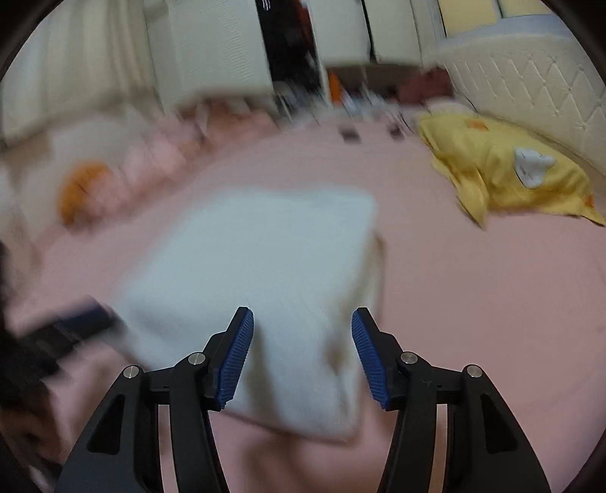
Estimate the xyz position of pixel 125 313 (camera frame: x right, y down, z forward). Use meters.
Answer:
(-0.136, 0.045, 0.138)

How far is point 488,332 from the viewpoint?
147 mm

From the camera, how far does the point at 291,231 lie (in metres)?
0.20

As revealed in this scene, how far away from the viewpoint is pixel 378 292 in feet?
0.70

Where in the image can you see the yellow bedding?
[532,169]

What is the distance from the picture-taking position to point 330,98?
4.094 ft

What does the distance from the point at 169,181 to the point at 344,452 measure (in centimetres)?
80.9

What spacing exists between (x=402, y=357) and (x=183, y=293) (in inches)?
5.74

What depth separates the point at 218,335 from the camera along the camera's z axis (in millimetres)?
92

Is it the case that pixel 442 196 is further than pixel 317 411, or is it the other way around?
pixel 442 196

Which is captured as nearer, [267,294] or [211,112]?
[267,294]

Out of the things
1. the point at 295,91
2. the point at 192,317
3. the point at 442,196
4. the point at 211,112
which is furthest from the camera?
the point at 295,91

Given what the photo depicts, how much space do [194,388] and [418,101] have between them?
120.1cm

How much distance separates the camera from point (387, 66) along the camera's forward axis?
1.08 m

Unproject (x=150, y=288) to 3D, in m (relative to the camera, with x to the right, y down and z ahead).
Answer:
(-0.119, 0.027, 0.155)

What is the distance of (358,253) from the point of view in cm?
17.4

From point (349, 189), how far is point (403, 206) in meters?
0.11

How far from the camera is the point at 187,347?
0.422ft
